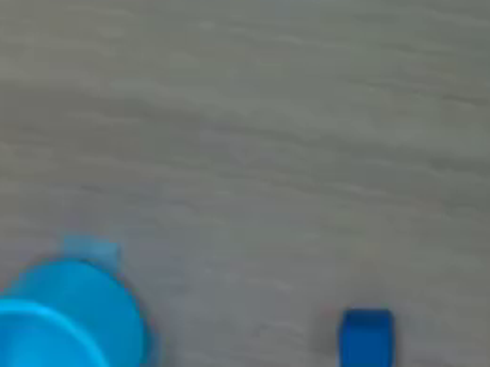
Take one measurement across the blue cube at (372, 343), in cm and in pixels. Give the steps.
True span ≈ 2.7 cm
Opposite edges: (340, 343), (392, 343)
Span in the image = 392 - 340 = 52 px
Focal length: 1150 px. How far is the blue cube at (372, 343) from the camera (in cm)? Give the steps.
Depth = focal length * true span / span in the image = 1150 * 2.7 / 52 = 59.7 cm
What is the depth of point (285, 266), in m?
0.611
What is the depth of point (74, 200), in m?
0.622
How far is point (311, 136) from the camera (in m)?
0.594
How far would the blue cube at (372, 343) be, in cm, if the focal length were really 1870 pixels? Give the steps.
Depth = focal length * true span / span in the image = 1870 * 2.7 / 52 = 97.1 cm
